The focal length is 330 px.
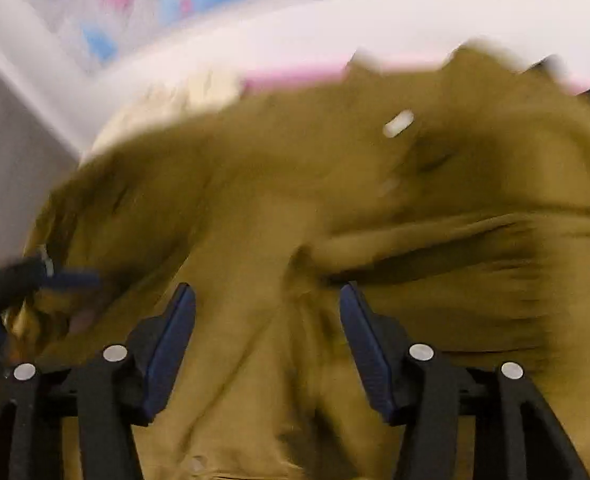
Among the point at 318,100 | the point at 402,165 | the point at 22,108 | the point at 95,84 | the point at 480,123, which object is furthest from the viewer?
the point at 22,108

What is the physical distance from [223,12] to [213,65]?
0.10 metres

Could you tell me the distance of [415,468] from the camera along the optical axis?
0.149 feet

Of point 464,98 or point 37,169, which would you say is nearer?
point 464,98

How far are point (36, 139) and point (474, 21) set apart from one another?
1.63 meters

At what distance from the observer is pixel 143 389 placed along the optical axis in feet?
0.22

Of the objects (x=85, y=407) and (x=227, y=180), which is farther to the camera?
(x=227, y=180)

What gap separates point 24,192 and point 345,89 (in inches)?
60.58

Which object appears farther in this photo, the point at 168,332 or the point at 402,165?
the point at 402,165

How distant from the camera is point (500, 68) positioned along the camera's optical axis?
0.17 m

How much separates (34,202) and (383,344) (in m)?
1.67

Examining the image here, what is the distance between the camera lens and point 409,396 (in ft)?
0.22

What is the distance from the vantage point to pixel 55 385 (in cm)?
6.2

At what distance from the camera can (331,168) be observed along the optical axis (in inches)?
11.19

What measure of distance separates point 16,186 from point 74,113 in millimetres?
512

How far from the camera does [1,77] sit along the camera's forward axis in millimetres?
864

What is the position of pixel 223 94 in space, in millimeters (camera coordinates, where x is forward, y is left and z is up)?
(386, 91, 187)

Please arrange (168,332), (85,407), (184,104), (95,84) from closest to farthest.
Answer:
(85,407) < (168,332) < (184,104) < (95,84)

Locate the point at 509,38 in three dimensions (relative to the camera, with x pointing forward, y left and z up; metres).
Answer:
(0.210, -0.203, 0.176)

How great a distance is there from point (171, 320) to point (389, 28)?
33.4cm

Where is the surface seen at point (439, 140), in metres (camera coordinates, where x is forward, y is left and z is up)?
(0.217, -0.107, 0.071)

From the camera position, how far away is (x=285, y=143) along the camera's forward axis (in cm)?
30.2

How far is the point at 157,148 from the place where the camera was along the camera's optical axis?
1.003ft
